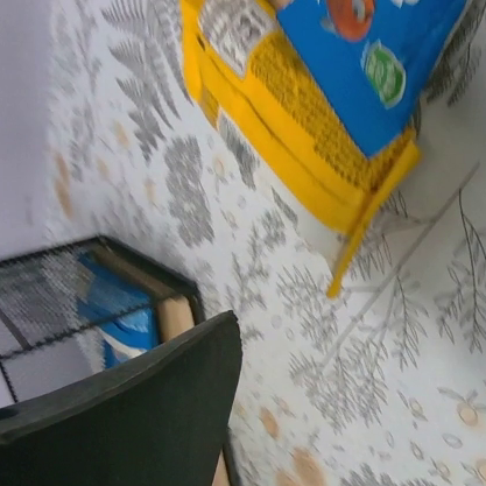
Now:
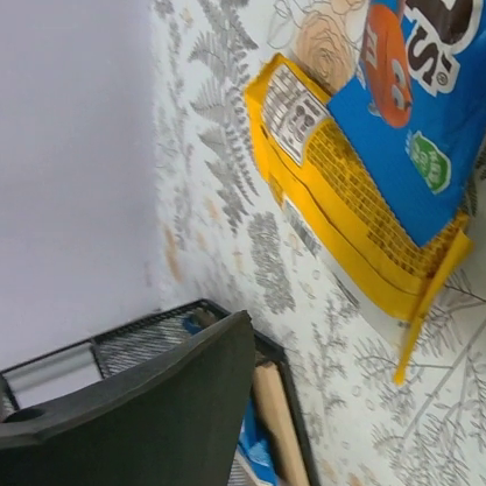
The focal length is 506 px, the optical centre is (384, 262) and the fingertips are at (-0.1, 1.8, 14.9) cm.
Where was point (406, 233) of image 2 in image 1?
[354, 145]
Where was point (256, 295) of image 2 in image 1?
[169, 228]
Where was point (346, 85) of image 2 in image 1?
out of view
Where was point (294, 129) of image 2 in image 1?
[237, 40]
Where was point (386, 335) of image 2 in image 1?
[321, 251]
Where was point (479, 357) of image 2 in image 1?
[408, 276]
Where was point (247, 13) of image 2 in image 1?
out of view
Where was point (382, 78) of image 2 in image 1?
out of view
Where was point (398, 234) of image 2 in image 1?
[346, 147]
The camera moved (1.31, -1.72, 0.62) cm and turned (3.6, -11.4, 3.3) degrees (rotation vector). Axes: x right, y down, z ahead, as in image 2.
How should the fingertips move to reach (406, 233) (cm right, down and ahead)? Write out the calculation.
Same point in image 1: (354, 145)
Lens distortion: small
Without the rotation = (354, 145) rotated by (-3.6, 11.4, -3.3) degrees = (449, 176)
Parallax in y = 176 − 233 = -57 px
Pixels from centre = 176 − 262 = -86 px
Depth = (focal length × move down − pixels from centre × move ahead) / parallax = (506 × (-1.72) − (-86) × 0.62) / (-57) = (-870.32 − (-53.32)) / (-57) = -817 / (-57) = 14.3 cm
Right of the camera = (x − centre x) × depth / focal length = (406 − 384) × 14.3 / 506 = 0.6 cm
Down from the camera = (y − centre y) × depth / focal length = (233 − 262) × 14.3 / 506 = -0.8 cm
From the fingertips = (right, down, depth) − fingertips = (0.6, -0.8, 14.3) − (-0.1, 1.8, 14.9) = (0.7, -2.6, -0.6) cm
Between the fingers? no
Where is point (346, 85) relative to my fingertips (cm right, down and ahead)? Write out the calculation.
Same point in image 1: out of view, so can't triangulate
Depth by eye ≈ 16.8 cm
Right of the camera = (x − centre x) × depth / focal length = (346 − 384) × 16.8 / 506 = -1.3 cm
Down from the camera = (y − centre y) × depth / focal length = (85 − 262) × 16.8 / 506 = -5.9 cm
From the fingertips = (right, down, depth) − fingertips = (-1.3, -5.9, 16.8) − (-0.1, 1.8, 14.9) = (-1.2, -7.7, 1.9) cm
Between the fingers? no
